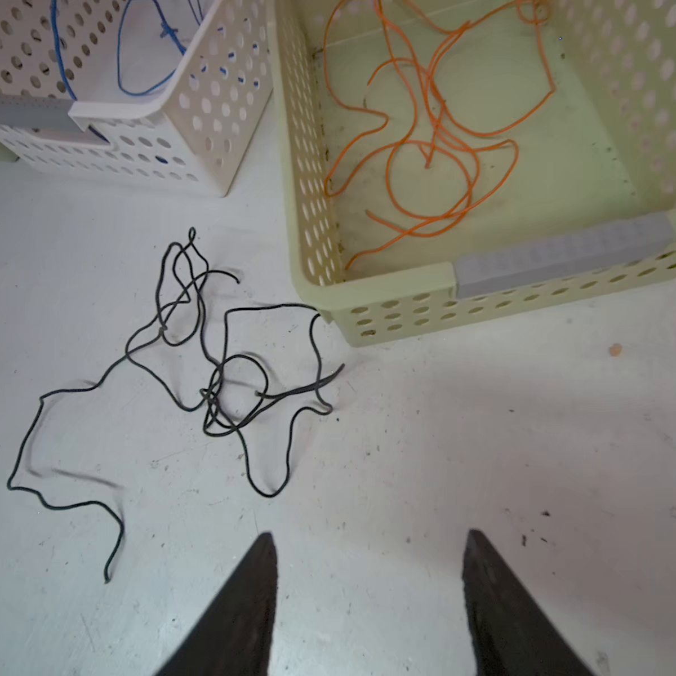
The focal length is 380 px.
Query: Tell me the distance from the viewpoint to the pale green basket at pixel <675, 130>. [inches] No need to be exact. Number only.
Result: 8
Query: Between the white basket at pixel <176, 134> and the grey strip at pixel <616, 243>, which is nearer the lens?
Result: grey strip
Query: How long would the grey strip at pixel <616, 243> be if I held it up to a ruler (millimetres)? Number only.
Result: 79
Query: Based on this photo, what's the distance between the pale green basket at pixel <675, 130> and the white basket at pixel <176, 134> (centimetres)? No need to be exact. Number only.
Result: 28
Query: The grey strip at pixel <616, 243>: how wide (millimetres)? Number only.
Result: 15
